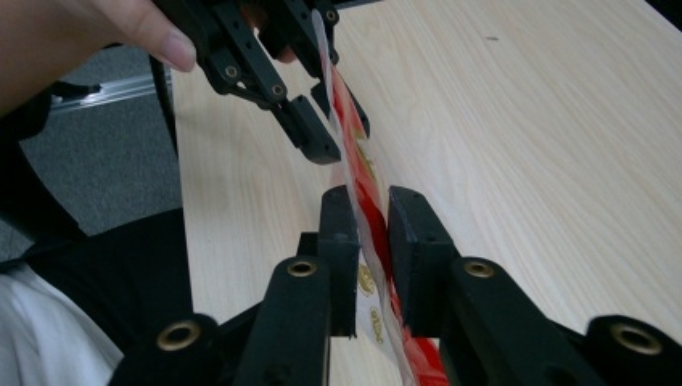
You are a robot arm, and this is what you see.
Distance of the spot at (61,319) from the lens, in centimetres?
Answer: 30.0 cm.
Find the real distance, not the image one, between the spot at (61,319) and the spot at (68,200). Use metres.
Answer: 0.937 m.
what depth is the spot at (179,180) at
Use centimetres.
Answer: 105.5 cm.
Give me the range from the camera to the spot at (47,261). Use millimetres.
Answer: 363 mm.
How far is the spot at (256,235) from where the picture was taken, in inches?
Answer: 12.1 in.
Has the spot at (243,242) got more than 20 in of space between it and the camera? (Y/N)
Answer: N.
